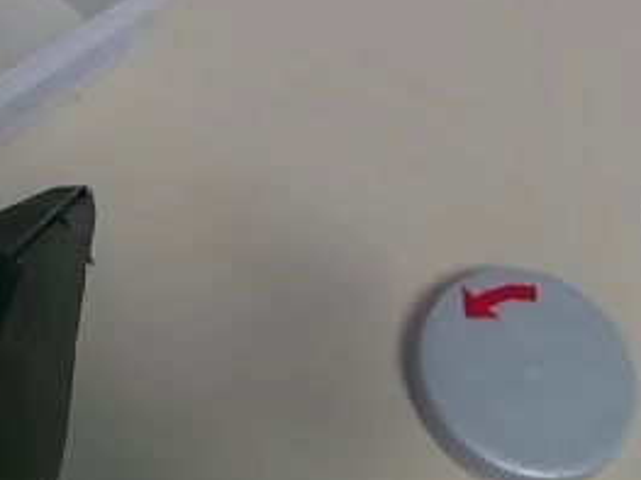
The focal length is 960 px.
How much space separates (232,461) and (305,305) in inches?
1.53

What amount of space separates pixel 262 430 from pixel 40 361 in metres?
0.106

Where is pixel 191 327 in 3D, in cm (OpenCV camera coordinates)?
(-2.8, 1.9, 21.2)

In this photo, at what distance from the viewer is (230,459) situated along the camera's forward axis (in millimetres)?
200

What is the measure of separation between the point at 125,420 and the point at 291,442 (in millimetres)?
35

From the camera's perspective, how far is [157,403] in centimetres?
20.3

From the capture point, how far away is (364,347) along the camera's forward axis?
0.709 feet

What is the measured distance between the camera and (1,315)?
0.093m

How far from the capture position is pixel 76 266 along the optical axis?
0.116 metres

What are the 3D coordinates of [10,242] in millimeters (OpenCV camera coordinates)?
(-33, 0, 103)

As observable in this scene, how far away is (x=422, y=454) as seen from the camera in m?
0.206

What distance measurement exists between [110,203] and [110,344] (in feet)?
0.117

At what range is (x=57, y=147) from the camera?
22.9cm

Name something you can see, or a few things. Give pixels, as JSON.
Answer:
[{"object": "loose cap", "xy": [522, 378]}]

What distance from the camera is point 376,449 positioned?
205 mm
